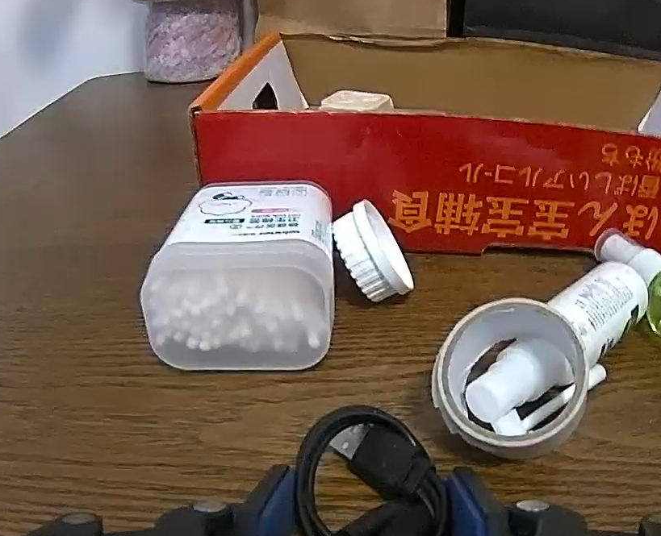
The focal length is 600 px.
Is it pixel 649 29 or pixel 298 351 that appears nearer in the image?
pixel 298 351

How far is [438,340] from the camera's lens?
22.9 centimetres

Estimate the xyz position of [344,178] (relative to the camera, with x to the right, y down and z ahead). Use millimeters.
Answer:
(6, -40, 265)

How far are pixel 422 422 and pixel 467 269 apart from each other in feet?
0.334

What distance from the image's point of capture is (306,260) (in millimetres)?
200

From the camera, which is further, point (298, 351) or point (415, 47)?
point (415, 47)

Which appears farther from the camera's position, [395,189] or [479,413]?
[395,189]

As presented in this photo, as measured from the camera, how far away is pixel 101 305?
256mm

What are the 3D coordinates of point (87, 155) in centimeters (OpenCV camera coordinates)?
(-18.5, -8.8, 42.9)

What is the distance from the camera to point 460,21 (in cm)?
57.1

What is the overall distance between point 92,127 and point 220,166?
28.9 cm

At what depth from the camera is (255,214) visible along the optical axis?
0.745ft

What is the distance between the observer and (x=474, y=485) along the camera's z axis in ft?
0.401

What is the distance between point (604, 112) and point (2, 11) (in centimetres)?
73.6

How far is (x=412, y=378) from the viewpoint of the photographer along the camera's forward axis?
0.210 meters

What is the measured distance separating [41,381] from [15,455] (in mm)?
38

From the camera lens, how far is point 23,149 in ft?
1.508
